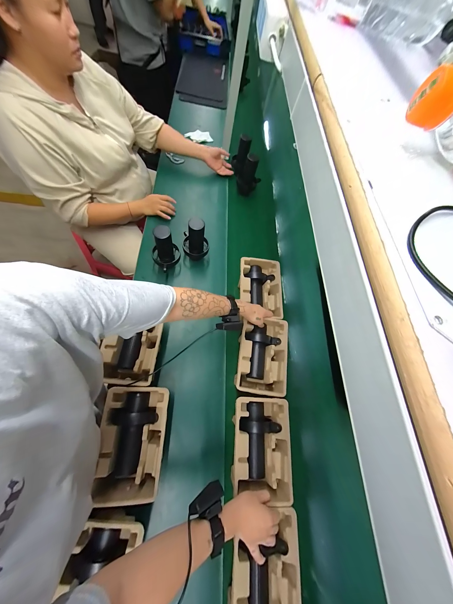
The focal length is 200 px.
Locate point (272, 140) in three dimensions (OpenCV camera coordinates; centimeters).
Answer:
(52.6, -183.2, 225.8)

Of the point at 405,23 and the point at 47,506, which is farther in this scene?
the point at 405,23

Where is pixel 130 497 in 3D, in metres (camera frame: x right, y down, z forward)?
(-0.208, 0.423, 0.430)

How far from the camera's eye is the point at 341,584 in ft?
2.158

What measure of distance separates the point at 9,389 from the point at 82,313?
0.295ft

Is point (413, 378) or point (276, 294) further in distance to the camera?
point (276, 294)

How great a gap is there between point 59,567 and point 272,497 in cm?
43.0

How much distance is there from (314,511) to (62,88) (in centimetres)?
176.3

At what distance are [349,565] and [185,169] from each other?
1.753 metres

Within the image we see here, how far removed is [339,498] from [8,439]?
117.7 centimetres

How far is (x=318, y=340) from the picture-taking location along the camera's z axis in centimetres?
145.6

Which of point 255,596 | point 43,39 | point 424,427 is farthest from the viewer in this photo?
point 43,39

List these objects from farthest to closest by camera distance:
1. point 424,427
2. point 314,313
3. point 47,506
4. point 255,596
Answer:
point 314,313, point 255,596, point 47,506, point 424,427

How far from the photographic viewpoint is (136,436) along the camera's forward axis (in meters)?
0.486

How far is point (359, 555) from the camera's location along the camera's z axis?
688 mm

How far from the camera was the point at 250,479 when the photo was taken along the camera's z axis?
20.03 inches

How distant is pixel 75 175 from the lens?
668mm

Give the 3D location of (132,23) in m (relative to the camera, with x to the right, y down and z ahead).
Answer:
(-0.454, -1.339, 0.958)

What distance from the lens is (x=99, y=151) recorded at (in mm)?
698

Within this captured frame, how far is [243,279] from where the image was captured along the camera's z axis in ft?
2.247

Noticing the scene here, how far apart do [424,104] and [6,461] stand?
418 mm

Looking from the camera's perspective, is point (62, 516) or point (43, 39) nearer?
point (62, 516)

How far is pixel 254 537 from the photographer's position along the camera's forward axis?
1.346 ft
